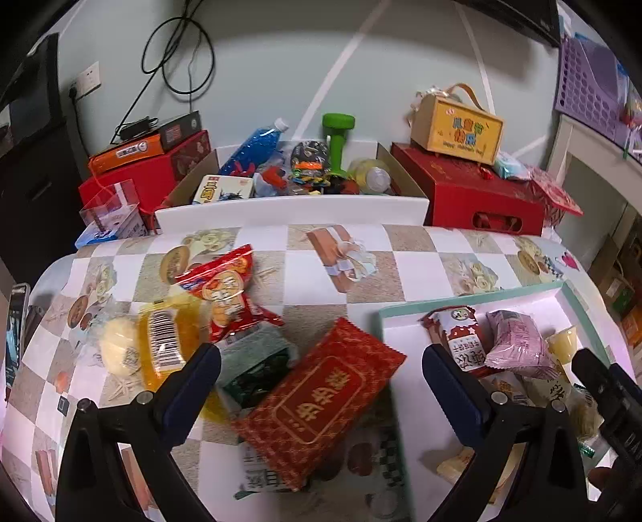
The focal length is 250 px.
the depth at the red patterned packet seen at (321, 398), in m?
The red patterned packet seen at (321, 398) has a depth from the camera of 0.143 metres.
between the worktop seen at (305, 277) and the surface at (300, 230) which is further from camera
Looking at the worktop seen at (305, 277) and the surface at (300, 230), the one further back is the surface at (300, 230).
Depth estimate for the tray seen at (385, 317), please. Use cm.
Along the camera's viewing axis, the tray seen at (385, 317) is 20.7 centimetres out.
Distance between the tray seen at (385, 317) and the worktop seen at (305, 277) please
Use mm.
The tray seen at (385, 317) and the worktop seen at (305, 277) are 93 millimetres apart.
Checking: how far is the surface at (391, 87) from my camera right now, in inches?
The distance from the camera to the surface at (391, 87) is 17.1 inches.
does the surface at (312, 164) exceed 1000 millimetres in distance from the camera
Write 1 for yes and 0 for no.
0
